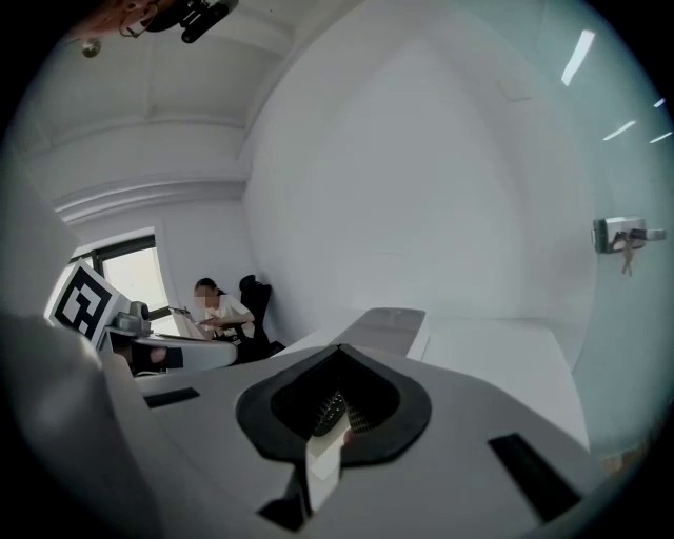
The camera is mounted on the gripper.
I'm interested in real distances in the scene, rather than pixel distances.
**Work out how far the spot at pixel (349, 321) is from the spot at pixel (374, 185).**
about 0.569 metres

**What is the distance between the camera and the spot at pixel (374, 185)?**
about 0.553 metres

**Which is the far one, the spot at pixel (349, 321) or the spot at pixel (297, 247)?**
the spot at pixel (297, 247)

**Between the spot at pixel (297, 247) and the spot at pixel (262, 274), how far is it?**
about 0.844 metres

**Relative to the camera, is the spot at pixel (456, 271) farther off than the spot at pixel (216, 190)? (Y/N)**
N

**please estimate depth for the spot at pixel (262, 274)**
about 1.613 metres

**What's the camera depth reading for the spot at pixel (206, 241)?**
about 1.433 metres

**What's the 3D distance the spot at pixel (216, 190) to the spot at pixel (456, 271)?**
about 2.060 metres

